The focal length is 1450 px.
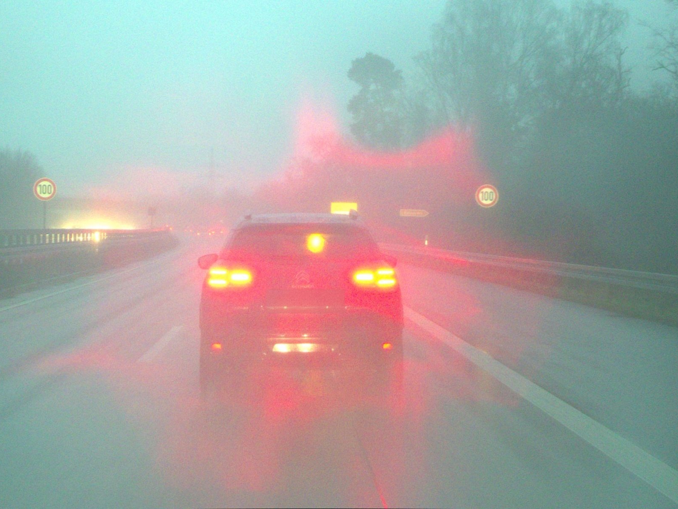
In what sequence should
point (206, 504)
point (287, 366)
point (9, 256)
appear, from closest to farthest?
point (206, 504) → point (287, 366) → point (9, 256)

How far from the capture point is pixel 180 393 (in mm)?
11453

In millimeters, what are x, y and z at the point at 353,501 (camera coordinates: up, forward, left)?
(-1921, 11399, -113)

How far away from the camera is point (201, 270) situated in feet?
37.9

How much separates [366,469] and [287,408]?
0.81 metres

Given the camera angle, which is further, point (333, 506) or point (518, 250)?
point (518, 250)

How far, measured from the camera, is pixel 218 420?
1154 centimetres

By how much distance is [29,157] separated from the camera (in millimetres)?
47144

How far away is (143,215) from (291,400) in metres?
36.9

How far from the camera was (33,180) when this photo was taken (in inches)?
1857

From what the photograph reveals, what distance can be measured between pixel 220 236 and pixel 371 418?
6.16 ft

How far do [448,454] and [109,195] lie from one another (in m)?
37.3

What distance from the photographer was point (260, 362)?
11.5 m

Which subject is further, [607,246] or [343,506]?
[607,246]

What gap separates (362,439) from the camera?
11.4 metres

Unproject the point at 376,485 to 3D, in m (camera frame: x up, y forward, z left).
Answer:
(-1.81, 11.47, -0.29)

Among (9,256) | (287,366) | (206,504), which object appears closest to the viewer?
(206,504)

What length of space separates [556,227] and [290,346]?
37.0m

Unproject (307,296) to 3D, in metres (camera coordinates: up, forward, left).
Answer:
(-0.33, 11.48, 0.25)

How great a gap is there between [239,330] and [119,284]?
121ft

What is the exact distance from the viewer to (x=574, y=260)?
157 ft

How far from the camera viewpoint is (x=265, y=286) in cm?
1151
